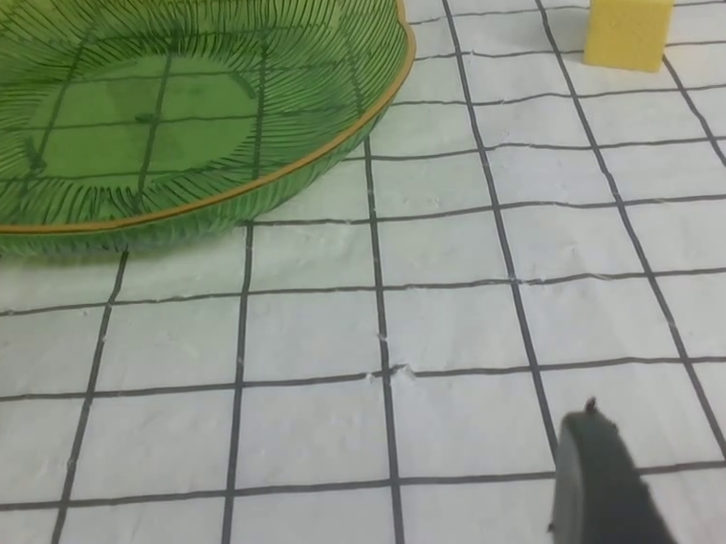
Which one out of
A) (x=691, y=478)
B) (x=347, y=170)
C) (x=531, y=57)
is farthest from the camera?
(x=531, y=57)

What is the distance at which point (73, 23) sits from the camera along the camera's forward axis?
44.9 cm

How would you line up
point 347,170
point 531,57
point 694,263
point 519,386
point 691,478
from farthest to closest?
point 531,57 > point 347,170 > point 694,263 > point 519,386 > point 691,478

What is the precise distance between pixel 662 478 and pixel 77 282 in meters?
0.208

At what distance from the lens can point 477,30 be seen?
1.454 feet

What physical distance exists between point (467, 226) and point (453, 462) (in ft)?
0.352

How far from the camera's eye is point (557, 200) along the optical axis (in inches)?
13.31

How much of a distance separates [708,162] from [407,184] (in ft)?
0.395

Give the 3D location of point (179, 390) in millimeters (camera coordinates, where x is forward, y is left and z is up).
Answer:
(277, 59, -38)

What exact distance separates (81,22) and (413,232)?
9.28 inches

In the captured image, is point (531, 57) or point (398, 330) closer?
point (398, 330)

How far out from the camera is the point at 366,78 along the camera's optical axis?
1.280 feet

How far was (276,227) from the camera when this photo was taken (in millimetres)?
334

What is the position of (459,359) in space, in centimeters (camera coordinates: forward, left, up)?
(28.1, -3.1, -2.8)

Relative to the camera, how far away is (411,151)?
1.204 ft

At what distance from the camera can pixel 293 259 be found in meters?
0.320

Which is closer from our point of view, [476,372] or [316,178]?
[476,372]

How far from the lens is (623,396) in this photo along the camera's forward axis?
267 mm

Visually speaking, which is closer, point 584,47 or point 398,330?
point 398,330

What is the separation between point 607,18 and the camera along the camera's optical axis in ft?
1.300

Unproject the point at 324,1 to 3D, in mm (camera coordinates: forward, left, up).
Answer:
(430, 19, 134)

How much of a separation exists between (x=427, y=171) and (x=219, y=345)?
119 millimetres

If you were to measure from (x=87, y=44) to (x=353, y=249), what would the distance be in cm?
21.6
